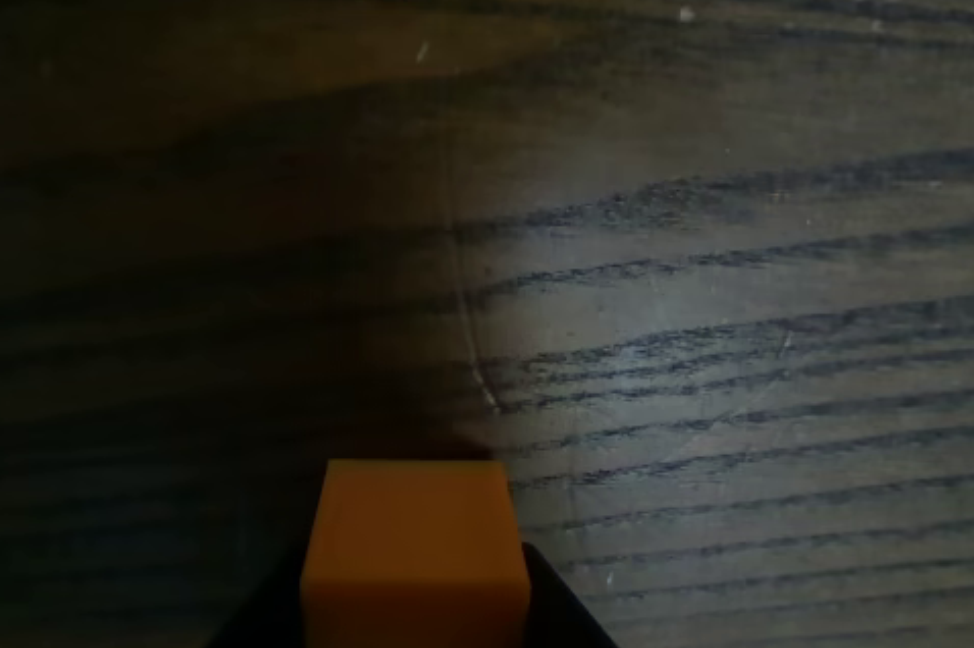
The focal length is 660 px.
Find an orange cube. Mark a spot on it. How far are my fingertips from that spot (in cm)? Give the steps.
Where the fingertips would meet: pixel (406, 582), depth ~ 9.6 cm
Orange cube: pixel (412, 573), depth ~ 7.5 cm
Ahead = object depth - fingertip depth = 7.5 - 9.6 = -2.1 cm
Right of the fingertips ~ 0.1 cm
Down from the fingertips ~ -0.9 cm
Straight-line distance = sqrt(ahead**2 + right**2 + down**2) = sqrt((-2.1)**2 + 0.1**2 + (-0.9)**2) = 2.3 cm
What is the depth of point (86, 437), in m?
0.093
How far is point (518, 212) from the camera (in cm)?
8.7
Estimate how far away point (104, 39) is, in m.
0.078
